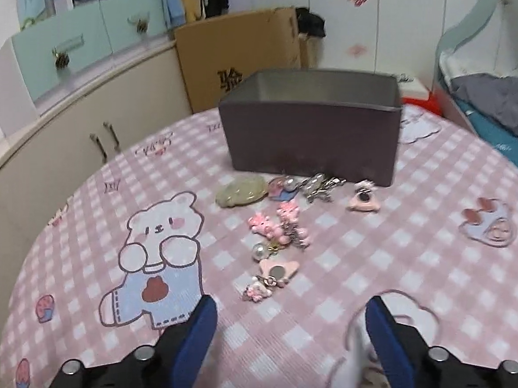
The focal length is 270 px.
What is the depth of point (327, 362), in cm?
12.6
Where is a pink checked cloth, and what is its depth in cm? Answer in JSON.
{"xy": [490, 279], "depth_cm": 14.4}
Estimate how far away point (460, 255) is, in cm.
15.9
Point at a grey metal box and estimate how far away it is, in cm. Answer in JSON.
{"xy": [309, 138], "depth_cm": 19.7}
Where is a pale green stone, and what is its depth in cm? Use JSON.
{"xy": [242, 193], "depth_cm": 21.2}
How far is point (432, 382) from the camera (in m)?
0.063
